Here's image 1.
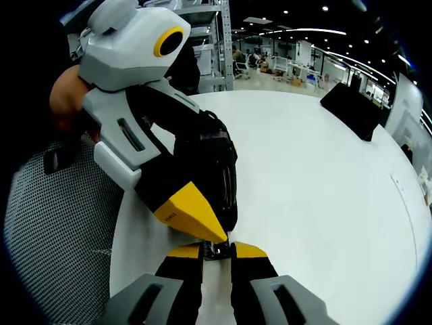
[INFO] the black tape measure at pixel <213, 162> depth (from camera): 10 cm.
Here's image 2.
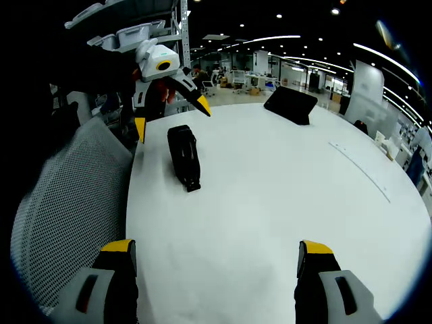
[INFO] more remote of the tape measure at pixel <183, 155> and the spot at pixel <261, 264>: The tape measure at pixel <183, 155>.
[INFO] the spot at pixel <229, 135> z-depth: 38 cm.
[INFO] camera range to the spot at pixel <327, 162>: 29 cm.
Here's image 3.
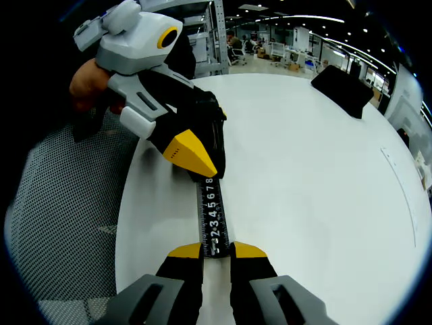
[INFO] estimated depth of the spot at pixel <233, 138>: 21 cm.
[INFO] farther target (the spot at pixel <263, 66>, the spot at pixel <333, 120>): The spot at pixel <263, 66>.
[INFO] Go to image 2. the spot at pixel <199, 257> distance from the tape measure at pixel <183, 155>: 15 cm.
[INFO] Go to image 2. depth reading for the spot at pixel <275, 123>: 45 cm.
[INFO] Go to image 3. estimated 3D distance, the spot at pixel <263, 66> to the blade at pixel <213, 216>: 344 cm.
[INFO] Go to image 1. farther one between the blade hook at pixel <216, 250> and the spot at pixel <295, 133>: The spot at pixel <295, 133>.
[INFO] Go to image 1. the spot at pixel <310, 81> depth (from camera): 265 cm.
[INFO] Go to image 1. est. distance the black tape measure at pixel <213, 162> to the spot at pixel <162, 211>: 5 cm.
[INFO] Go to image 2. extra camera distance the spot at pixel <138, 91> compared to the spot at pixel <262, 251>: 6 cm.
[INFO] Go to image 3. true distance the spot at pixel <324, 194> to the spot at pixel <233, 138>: 15 cm.
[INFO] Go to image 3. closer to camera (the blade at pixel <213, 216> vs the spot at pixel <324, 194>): The blade at pixel <213, 216>.
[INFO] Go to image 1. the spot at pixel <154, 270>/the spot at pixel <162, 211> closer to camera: The spot at pixel <162, 211>.
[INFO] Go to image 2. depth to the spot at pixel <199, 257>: 15 cm.
